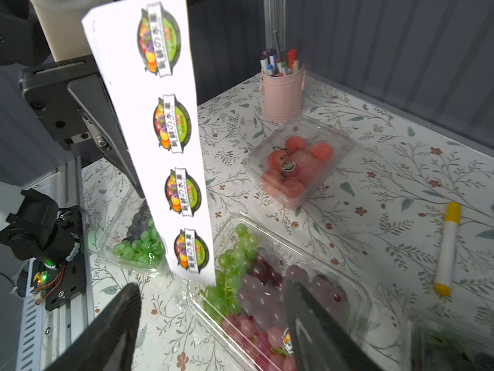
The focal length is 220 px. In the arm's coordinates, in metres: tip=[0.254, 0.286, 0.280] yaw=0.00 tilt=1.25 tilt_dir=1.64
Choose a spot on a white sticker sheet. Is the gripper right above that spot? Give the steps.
White sticker sheet: pixel (162, 129)
Spot straight below the gripper: (259, 369)
Error right in the image ~ -0.012 m
Error up in the image ~ 0.043 m
Image right, in the arm's axes = (cos(yaw), sin(yaw)) = (cos(0.00), sin(0.00)) = (1.000, 0.000)
Image up, in the arm's axes = (-sin(yaw), cos(yaw)) = (0.000, 1.000)
Move = error right * image right + error up * image up = -0.012 * (1.000, 0.000) + 0.043 * (0.000, 1.000) = (-0.012, 0.043) m
Target = tip + move = (0.254, 0.286) + (-0.012, 0.043) = (0.242, 0.329) m
Length of the move = sqrt((-0.012)**2 + 0.043**2) = 0.045 m
Lined up (within 0.02 m)? 0.045 >= 0.02, so no
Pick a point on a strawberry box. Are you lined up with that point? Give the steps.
Strawberry box: pixel (295, 167)
Spot straight below the gripper: (259, 369)
Error right in the image ~ 0.100 m
Error up in the image ~ 0.252 m
Image right, in the arm's axes = (cos(yaw), sin(yaw)) = (cos(0.00), sin(0.00)) = (1.000, 0.000)
Image up, in the arm's axes = (-sin(yaw), cos(yaw)) = (0.000, 1.000)
Move = error right * image right + error up * image up = 0.100 * (1.000, 0.000) + 0.252 * (0.000, 1.000) = (0.100, 0.252) m
Target = tip + move = (0.254, 0.286) + (0.100, 0.252) = (0.354, 0.538) m
Length of the move = sqrt(0.100**2 + 0.252**2) = 0.271 m
Lined up (within 0.02 m)? 0.271 >= 0.02, so no
